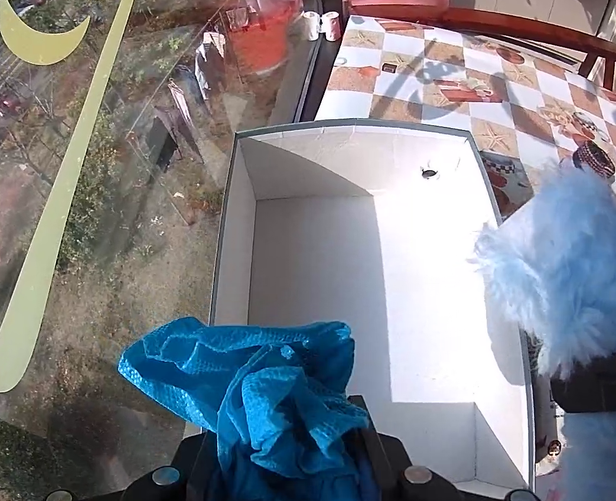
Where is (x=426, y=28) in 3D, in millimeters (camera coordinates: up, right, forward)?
(408, 212, 539)

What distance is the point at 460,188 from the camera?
31.7 cm

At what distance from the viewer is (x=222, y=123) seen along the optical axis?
47.62 inches

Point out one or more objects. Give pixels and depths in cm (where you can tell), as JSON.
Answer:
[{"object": "empty white cardboard box", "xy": [232, 244], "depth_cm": 27.3}, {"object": "window pane", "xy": [2, 208]}, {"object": "crumpled blue mesh cloth", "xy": [274, 386]}]

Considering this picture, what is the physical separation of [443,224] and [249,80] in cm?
112.6

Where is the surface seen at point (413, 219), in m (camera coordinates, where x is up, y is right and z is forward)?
(0.033, 0.105, 0.355)

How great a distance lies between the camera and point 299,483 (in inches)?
2.92

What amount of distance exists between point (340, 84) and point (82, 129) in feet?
1.166

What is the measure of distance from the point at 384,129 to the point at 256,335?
0.833 ft

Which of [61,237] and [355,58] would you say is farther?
[355,58]

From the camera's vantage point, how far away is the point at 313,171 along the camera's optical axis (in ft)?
1.136

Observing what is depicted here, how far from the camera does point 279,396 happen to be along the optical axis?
76 mm

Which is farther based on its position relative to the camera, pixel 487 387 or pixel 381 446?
pixel 487 387

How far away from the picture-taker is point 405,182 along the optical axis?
1.165 feet

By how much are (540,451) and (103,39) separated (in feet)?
1.464

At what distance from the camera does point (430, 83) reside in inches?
18.40

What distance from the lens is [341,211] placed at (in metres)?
0.365

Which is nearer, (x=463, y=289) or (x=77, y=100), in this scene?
(x=77, y=100)
